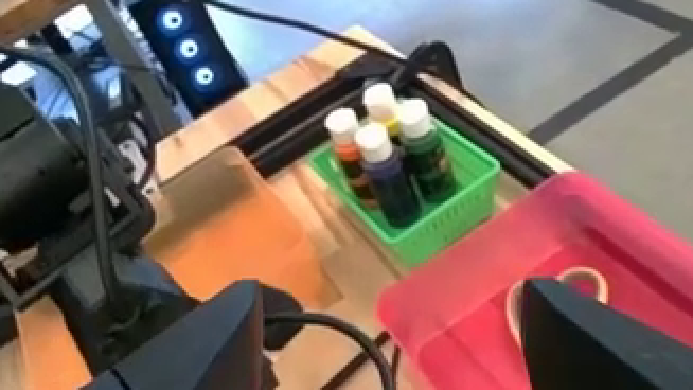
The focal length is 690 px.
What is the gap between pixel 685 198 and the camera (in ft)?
5.195

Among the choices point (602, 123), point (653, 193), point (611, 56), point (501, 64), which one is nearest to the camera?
point (653, 193)

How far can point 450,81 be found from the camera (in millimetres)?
753

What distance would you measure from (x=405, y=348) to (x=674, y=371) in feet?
1.403

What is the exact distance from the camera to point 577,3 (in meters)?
2.303

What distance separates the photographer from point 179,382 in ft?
0.235

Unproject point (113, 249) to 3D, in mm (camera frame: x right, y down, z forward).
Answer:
(-115, 27, 341)

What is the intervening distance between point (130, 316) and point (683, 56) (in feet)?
6.476

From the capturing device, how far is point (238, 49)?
287.9 centimetres

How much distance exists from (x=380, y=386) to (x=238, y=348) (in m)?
0.448

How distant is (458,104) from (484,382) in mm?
298

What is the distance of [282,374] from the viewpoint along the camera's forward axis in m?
0.554

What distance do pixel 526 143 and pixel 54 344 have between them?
468mm

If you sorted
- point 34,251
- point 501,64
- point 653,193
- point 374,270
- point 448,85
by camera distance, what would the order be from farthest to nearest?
point 501,64 > point 653,193 > point 448,85 > point 374,270 > point 34,251

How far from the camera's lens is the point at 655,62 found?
195.8 cm

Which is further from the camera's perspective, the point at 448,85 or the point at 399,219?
the point at 448,85

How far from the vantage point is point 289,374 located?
0.552 m

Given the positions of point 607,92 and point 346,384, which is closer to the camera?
point 346,384

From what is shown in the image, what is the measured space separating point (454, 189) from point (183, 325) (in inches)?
21.59

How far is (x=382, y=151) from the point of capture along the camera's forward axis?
1.870ft

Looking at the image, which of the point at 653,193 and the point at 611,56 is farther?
the point at 611,56

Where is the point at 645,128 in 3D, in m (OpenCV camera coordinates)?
(0.767, -0.171, 1.783)

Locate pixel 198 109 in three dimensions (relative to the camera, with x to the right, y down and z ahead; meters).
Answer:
(-0.549, -0.317, 2.564)
